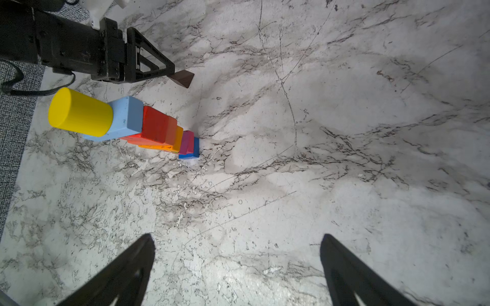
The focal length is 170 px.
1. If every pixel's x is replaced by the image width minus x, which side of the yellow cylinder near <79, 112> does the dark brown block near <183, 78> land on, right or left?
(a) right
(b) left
(b)
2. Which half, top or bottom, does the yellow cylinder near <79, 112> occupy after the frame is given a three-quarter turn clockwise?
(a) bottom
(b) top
(a)
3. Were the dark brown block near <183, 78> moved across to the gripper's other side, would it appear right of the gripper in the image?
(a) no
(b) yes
(b)
